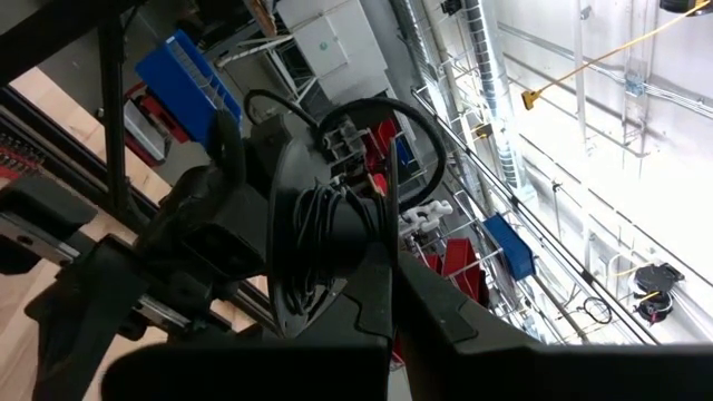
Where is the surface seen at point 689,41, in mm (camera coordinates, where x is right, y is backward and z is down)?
(2052, -2220, -996)

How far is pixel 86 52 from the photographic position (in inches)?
77.51

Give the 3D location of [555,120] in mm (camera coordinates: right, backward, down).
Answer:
(2179, -3959, -900)

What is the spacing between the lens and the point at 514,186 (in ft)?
16.731

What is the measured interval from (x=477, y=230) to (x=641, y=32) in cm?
196.2

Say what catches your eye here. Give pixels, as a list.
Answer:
- wound turns (313, 236)

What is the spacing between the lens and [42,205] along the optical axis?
17.5 centimetres

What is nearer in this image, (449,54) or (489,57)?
(489,57)

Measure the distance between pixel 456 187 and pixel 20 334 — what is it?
5.333 m

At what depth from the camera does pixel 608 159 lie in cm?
346.8

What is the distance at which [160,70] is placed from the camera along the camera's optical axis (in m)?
1.733

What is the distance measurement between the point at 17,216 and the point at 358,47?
4.996 meters

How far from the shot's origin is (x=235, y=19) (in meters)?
2.746

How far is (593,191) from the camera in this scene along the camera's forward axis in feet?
12.797

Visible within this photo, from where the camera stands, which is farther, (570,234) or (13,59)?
(570,234)

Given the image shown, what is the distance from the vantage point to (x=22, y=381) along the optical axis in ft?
1.201

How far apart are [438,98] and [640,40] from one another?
291.1 cm
